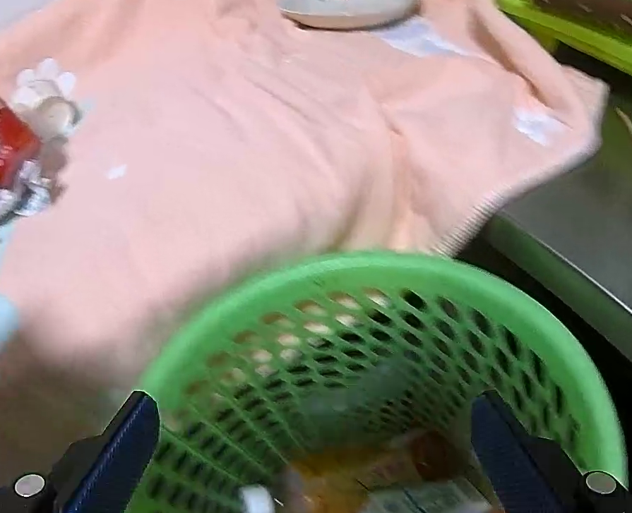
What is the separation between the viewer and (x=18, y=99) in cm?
40.7

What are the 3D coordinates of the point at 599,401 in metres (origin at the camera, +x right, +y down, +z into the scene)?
(0.145, 0.071, 0.177)

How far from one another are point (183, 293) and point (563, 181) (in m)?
0.248

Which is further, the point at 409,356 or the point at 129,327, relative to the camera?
the point at 409,356

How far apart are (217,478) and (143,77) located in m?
0.450

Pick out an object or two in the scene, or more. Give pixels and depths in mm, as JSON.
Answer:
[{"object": "steel counter", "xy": [630, 279], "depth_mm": 191}, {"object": "white dish", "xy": [348, 4], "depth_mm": 524}, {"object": "yellow bottle", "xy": [369, 470], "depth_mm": 312}, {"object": "green perforated basket", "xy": [284, 293], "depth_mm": 271}, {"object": "peach towel", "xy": [242, 138], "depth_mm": 318}]

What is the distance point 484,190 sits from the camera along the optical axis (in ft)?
0.802

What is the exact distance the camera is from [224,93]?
382mm

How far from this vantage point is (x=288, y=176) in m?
0.276

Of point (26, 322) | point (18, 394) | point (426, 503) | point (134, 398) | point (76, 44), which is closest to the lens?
point (134, 398)

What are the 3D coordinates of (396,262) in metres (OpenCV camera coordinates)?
(0.049, 0.004, 0.264)

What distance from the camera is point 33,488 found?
2.47 inches

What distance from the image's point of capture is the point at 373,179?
0.890ft

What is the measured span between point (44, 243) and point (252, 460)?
0.231 m

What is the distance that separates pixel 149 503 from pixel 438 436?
25.9cm

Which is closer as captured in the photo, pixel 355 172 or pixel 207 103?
pixel 355 172

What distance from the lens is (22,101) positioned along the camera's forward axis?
40.0 centimetres

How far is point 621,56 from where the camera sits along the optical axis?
10.66 inches
